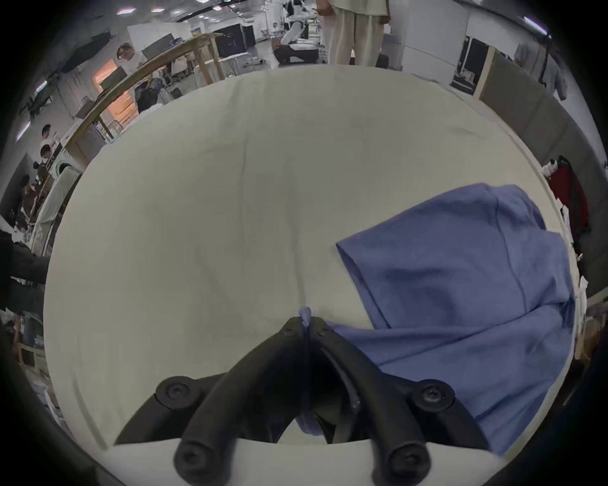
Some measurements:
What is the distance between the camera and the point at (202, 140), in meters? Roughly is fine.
0.21 m
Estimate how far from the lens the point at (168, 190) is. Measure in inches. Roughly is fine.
7 in
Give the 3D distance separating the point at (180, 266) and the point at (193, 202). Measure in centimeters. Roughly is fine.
7 cm
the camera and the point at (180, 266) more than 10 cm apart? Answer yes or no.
Yes
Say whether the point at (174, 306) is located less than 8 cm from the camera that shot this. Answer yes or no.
No
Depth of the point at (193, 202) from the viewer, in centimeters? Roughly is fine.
16 cm
